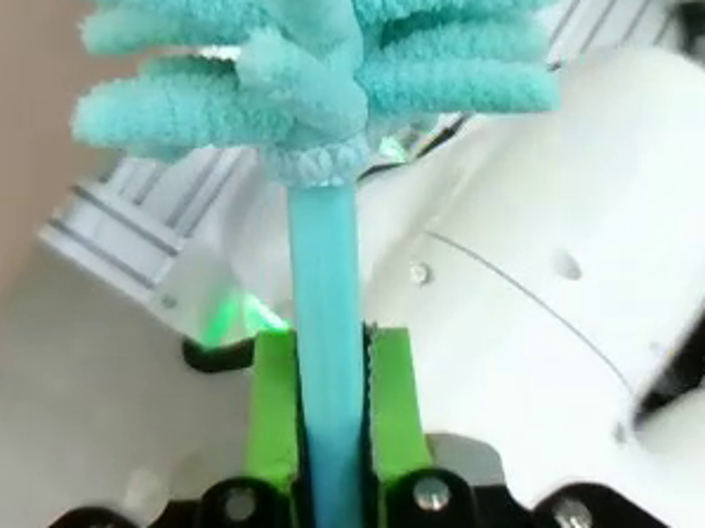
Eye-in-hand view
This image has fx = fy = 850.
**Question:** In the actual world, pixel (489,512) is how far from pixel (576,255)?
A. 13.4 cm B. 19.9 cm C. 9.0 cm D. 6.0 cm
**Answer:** B

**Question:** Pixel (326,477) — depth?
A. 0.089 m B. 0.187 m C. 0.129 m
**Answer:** C

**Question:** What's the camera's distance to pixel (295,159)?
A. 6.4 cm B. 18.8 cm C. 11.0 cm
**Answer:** C

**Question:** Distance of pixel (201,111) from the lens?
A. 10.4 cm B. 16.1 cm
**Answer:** A

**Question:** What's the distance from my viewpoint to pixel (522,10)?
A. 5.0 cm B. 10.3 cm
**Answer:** B

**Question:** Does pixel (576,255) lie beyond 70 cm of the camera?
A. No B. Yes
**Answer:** A

